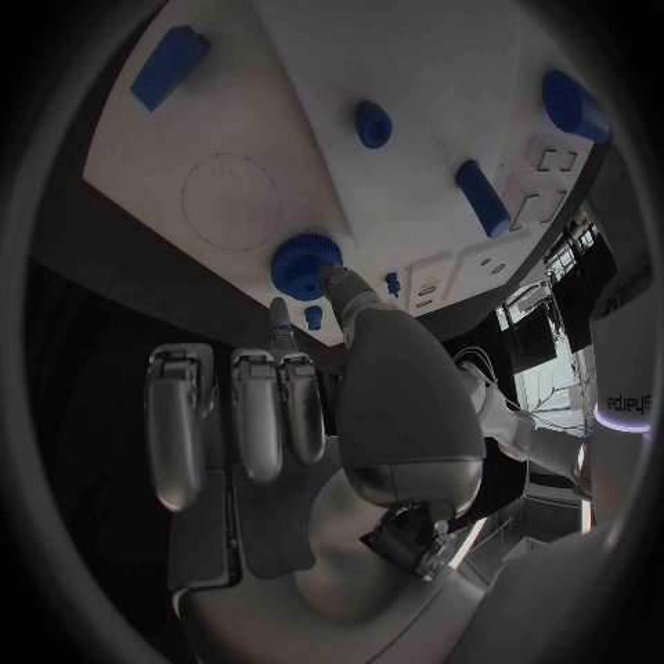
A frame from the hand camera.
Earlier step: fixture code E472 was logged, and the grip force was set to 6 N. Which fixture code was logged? The fixture code logged was E472.
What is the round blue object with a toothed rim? A gear
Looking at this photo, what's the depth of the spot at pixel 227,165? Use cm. 7.2
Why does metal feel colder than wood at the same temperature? Metal conducts heat away from your skin faster than wood does.
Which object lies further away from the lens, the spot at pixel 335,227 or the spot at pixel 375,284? spot at pixel 375,284
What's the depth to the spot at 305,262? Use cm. 13.2
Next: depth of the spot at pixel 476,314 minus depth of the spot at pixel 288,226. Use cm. 30.3
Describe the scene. A metallic robot hand reaches toward a pale work surface, with its fingertips near a blue part. Several other blue parts of different shapes are spread over the surface. The surroundings are dark, with a bright area and some equipment off to the right.
